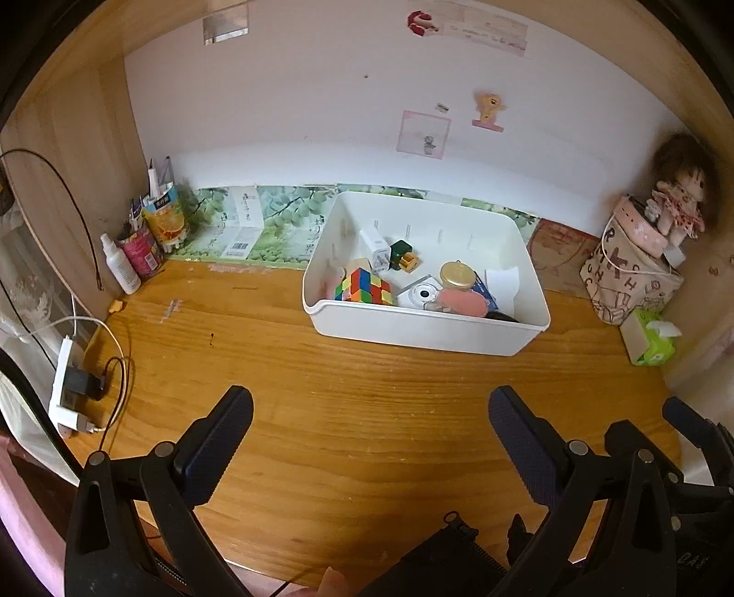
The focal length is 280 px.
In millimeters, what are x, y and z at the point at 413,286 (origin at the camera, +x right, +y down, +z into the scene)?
(65, -29, 401)

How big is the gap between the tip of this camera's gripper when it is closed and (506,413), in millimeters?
66

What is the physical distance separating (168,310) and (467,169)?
0.544 m

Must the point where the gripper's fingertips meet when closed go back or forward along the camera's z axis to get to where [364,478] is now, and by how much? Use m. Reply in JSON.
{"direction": "forward", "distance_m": 0.134}

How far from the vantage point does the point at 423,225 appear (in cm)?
47.8

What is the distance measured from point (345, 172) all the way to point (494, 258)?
310 mm

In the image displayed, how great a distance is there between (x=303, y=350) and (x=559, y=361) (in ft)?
1.263

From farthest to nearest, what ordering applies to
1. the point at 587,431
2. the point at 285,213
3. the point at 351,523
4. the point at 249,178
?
the point at 285,213
the point at 249,178
the point at 587,431
the point at 351,523

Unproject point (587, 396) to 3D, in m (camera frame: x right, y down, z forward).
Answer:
(0.340, 0.137, 0.321)

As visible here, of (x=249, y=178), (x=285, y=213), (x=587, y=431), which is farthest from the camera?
(x=285, y=213)

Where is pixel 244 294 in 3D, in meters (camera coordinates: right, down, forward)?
(-0.195, -0.020, 0.417)

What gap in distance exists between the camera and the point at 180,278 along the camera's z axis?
43.6 centimetres

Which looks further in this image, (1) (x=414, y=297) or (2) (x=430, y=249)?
(2) (x=430, y=249)

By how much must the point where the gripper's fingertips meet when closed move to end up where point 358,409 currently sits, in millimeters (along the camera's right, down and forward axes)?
(-10, 85, 185)

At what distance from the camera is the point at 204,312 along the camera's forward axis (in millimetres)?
391

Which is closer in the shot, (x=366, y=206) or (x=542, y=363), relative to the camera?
(x=542, y=363)

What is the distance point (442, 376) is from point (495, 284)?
0.208 metres

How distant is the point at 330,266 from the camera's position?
43.0cm

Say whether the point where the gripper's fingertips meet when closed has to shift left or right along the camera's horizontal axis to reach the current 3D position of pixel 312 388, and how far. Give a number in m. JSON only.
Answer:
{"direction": "left", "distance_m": 0.067}

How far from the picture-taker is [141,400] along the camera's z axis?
0.951ft

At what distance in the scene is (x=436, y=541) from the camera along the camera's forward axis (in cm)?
21.7

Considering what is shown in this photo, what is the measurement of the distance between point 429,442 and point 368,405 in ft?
0.276

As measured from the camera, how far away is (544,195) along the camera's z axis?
39.4cm

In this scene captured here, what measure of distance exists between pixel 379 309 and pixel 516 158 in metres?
0.331

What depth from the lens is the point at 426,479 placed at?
0.264m

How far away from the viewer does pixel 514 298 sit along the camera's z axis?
0.402 m
